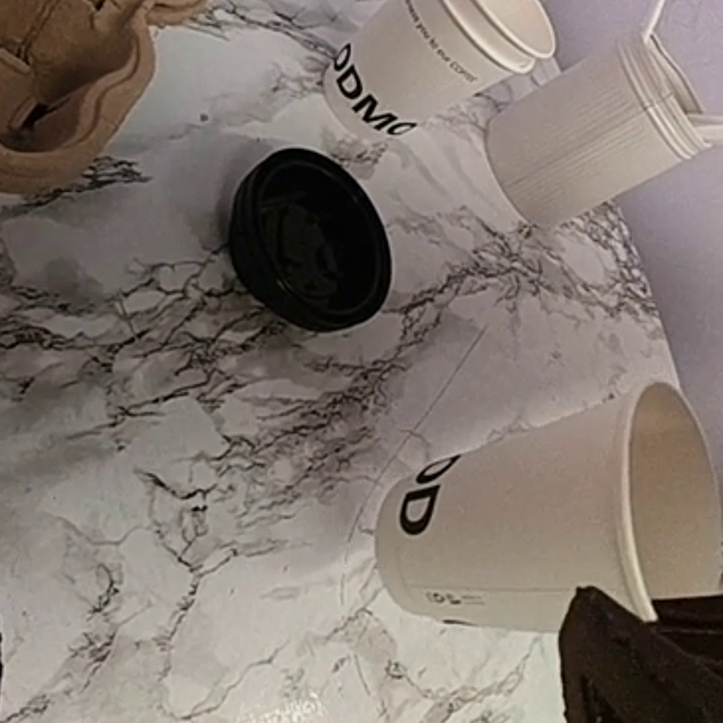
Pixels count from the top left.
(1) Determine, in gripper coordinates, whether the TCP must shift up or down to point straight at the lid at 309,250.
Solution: down
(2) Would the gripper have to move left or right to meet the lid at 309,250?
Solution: right
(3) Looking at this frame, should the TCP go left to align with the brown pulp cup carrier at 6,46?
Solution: Yes.
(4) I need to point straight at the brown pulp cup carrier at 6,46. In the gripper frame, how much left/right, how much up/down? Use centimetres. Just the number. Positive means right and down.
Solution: -11.7, -7.5
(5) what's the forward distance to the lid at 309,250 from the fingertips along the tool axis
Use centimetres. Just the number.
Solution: 25.1
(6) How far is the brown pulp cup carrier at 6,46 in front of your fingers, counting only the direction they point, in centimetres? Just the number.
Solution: 21.9
